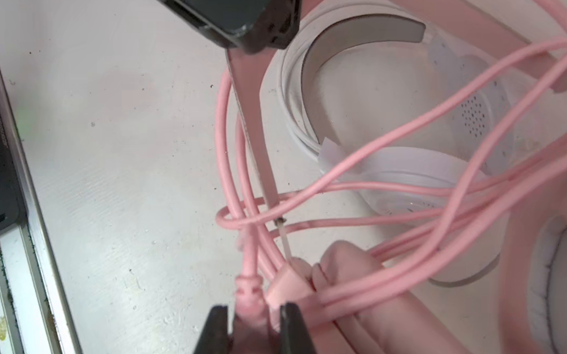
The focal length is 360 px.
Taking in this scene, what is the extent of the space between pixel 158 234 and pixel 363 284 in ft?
0.880

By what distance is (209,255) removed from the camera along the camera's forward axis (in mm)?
343

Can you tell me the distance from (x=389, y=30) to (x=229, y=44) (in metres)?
0.306

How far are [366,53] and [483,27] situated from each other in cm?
24.5

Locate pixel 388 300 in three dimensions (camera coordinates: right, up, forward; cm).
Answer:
(3.1, -3.3, 11.7)

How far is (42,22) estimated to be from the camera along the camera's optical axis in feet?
1.275

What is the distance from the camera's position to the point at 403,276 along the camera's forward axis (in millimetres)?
117

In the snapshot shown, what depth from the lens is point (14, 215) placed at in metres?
0.335

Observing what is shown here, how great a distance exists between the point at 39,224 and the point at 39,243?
1.7 cm

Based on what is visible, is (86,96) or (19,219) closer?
(19,219)

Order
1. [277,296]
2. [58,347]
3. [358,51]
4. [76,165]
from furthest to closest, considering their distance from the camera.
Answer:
[358,51] → [76,165] → [58,347] → [277,296]

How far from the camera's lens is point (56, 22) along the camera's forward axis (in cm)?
38.9

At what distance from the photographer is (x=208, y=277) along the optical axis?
33.9 centimetres

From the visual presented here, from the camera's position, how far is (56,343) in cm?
32.6

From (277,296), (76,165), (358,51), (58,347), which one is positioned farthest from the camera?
(358,51)

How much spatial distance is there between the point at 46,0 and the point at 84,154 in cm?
20.2

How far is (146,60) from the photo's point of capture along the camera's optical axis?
0.382 metres

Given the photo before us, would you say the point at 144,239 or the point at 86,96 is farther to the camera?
the point at 86,96

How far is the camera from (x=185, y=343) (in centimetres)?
32.8

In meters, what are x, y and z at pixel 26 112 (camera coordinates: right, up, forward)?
(-0.278, 0.065, 0.365)

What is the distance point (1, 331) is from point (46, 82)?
23.0cm

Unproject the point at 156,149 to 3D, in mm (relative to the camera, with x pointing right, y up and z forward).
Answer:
(-131, 27, 362)

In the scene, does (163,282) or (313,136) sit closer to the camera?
(163,282)
